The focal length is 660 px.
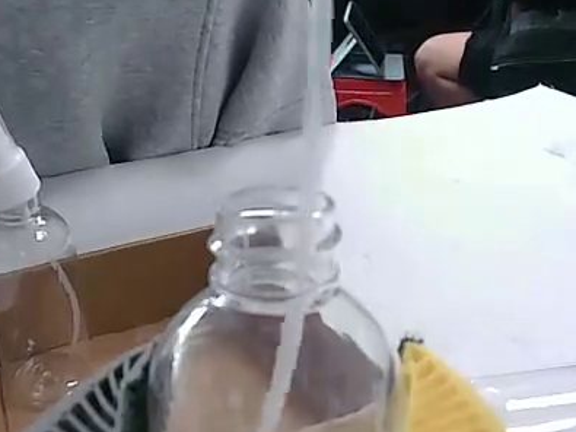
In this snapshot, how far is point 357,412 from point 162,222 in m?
0.365

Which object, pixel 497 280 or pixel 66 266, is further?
pixel 497 280

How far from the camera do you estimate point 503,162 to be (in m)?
0.524

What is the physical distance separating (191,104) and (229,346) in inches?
16.95

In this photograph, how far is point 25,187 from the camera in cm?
27.1

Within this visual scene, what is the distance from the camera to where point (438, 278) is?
394mm

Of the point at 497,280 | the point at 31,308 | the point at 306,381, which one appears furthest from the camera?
the point at 497,280

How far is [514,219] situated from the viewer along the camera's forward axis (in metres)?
0.451

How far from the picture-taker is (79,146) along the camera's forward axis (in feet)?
1.628

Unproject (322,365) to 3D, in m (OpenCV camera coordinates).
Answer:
(0.006, 0.024, 0.105)

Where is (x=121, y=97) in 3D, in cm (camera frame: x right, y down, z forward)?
(-12.4, -8.9, 48.7)

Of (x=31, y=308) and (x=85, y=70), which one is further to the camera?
(x=85, y=70)

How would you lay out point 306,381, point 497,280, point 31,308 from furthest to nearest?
point 497,280
point 31,308
point 306,381

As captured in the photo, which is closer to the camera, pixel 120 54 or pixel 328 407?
pixel 328 407

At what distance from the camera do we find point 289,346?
10.4 centimetres

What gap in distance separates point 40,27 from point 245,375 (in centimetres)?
37.6

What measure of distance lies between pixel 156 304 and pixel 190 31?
215 millimetres

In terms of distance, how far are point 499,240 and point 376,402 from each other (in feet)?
1.125

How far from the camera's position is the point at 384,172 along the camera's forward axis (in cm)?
51.7

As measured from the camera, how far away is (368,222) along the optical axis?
45.3cm

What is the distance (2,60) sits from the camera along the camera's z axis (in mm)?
420

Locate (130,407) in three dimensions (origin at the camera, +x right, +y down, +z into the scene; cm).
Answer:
(-2.5, 3.1, 10.4)

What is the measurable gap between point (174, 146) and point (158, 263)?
8.24 inches
